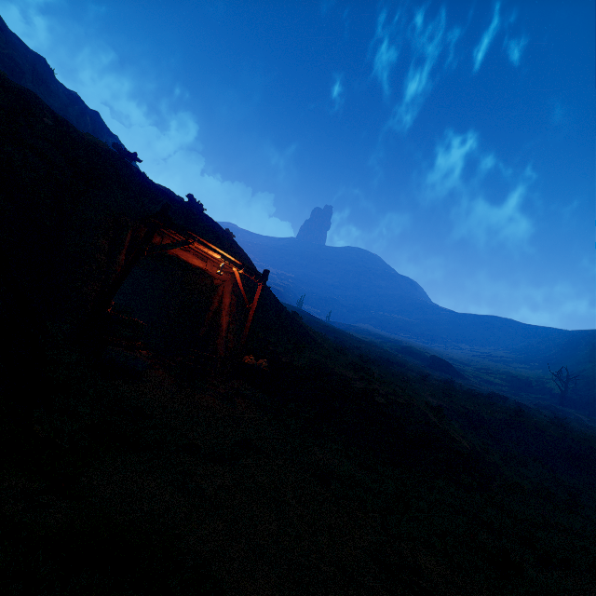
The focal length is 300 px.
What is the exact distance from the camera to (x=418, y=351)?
60938 mm

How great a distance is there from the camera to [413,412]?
37.0ft

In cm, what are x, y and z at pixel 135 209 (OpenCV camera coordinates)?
(-608, -333, 1116)

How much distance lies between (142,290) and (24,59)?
27.5m

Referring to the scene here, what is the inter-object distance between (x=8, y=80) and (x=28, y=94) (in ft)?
2.10

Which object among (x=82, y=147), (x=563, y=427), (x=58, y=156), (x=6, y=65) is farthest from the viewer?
(x=6, y=65)

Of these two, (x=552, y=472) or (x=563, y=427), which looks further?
(x=563, y=427)

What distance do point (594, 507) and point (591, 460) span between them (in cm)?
683

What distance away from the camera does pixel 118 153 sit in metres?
14.4

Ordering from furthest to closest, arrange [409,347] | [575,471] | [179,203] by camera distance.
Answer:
[409,347] → [575,471] → [179,203]

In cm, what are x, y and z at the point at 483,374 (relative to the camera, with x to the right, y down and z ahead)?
(3711, 1535, 5953)

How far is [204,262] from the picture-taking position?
13.0 m

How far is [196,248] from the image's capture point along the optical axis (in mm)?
12016

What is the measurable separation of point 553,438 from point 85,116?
5351cm

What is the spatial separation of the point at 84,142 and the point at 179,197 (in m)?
4.99

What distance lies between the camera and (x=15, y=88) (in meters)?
11.0

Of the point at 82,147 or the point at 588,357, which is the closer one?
the point at 82,147

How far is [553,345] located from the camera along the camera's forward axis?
79562 mm

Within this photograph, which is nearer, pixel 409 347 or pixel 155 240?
pixel 155 240

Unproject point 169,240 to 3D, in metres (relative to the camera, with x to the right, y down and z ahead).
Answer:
(-5.05, -2.26, 11.75)

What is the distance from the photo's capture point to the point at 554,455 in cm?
1734

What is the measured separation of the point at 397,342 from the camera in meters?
70.4

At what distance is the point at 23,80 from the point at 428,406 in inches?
1655
